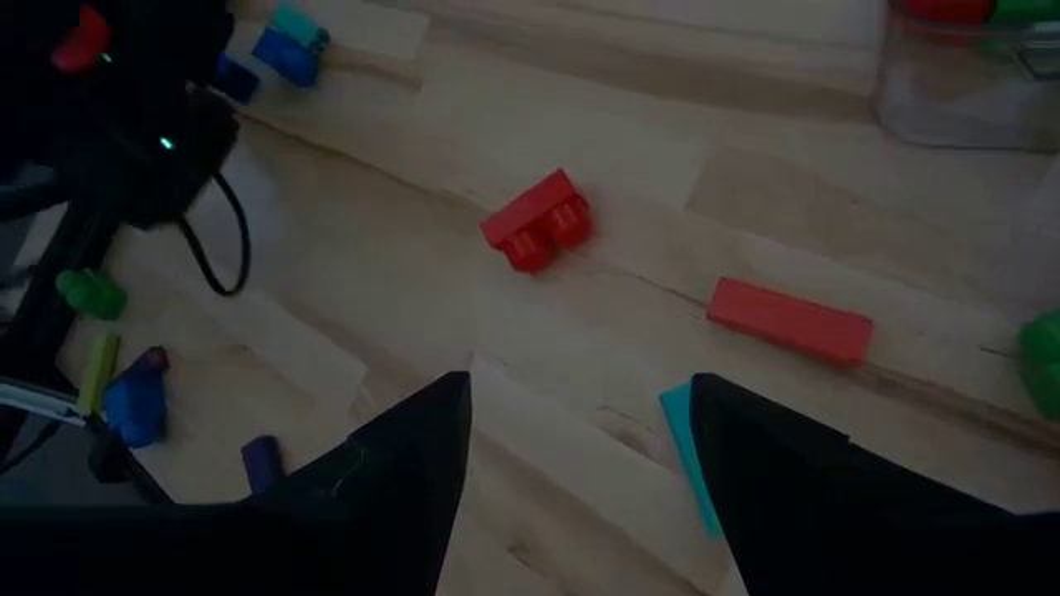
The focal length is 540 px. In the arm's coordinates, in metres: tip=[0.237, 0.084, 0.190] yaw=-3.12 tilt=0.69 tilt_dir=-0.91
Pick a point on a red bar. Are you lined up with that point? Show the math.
Red bar: pixel (794, 320)
Where the gripper would land if lowered vertically: (724, 395)
Error right in the picture ≈ 0.037 m
Error up in the picture ≈ 0.037 m
Picture right, in the arm's axes = (cos(yaw), sin(yaw)) = (cos(-3.12), sin(-3.12)) = (-1.000, -0.022)
Picture up, in the arm's axes = (-sin(yaw), cos(yaw)) = (0.022, -1.000)
Move = error right · picture right + error up · picture up = 0.037 · (-1.000, -0.022) + 0.037 · (0.022, -1.000) = (-0.036, -0.038) m
Goal = tip + move = (0.237, 0.084) + (-0.036, -0.038) = (0.201, 0.046) m
Distance to move = √((-0.036)² + (-0.038)²) = 0.052 m
Lined up (within 0.02 m)? 0.052 ≥ 0.02, so no
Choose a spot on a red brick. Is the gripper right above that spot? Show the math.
Red brick: pixel (539, 219)
Where the gripper would land if lowered vertically: (724, 395)
Error right in the picture ≈ -0.099 m
Error up in the picture ≈ 0.106 m
Picture right, in the arm's axes = (cos(yaw), sin(yaw)) = (cos(-3.12), sin(-3.12)) = (-1.000, -0.022)
Picture up, in the arm's axes = (-sin(yaw), cos(yaw)) = (0.022, -1.000)
Move = error right · picture right + error up · picture up = -0.099 · (-1.000, -0.022) + 0.106 · (0.022, -1.000) = (0.101, -0.104) m
Goal = tip + move = (0.237, 0.084) + (0.101, -0.104) = (0.338, -0.020) m
Distance to move = √(0.101² + (-0.104)²) = 0.145 m
Lined up (within 0.02 m)? 0.145 ≥ 0.02, so no
